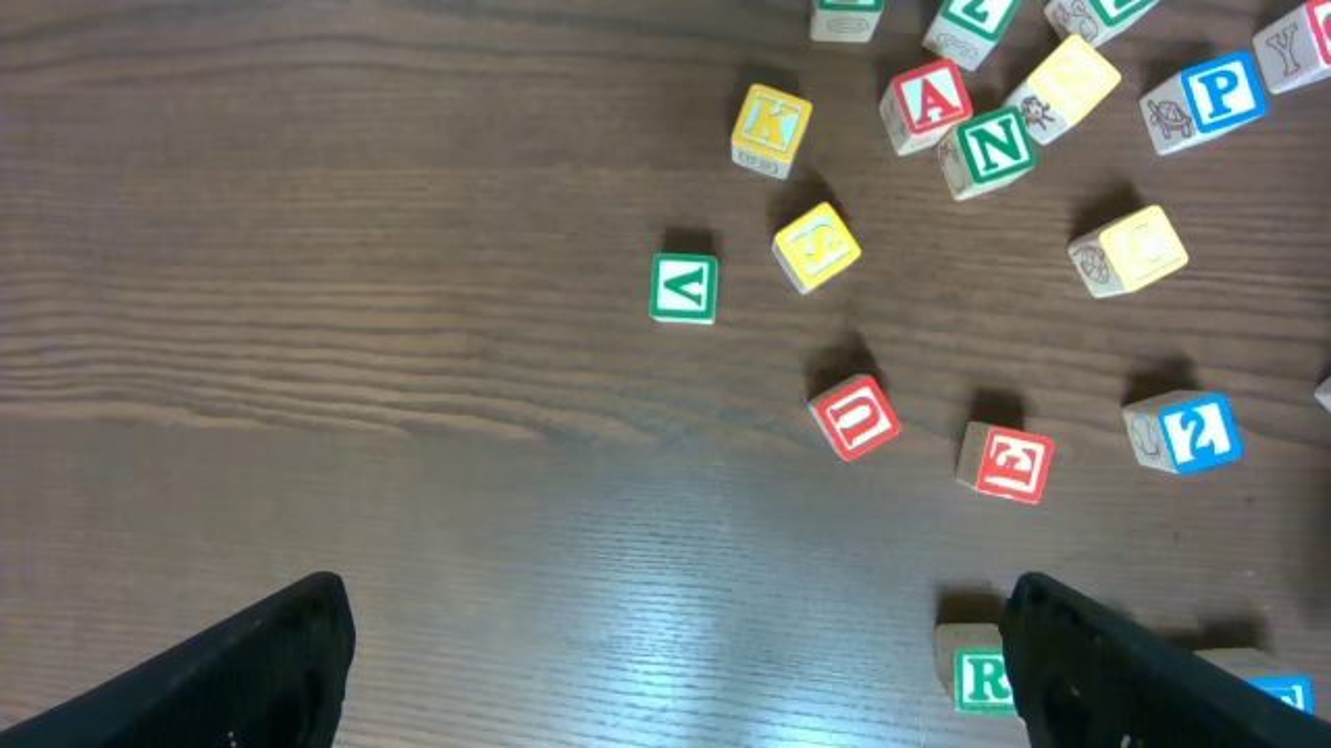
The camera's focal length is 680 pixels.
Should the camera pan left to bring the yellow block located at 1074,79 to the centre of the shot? no
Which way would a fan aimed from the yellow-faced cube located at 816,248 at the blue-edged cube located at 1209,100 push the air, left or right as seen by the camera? right
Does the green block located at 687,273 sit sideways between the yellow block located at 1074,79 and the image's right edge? no
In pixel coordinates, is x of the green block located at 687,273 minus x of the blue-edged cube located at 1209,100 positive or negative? negative
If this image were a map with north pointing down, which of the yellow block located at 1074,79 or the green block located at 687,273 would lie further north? the green block
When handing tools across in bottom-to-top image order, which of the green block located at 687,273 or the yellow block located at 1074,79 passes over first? the green block
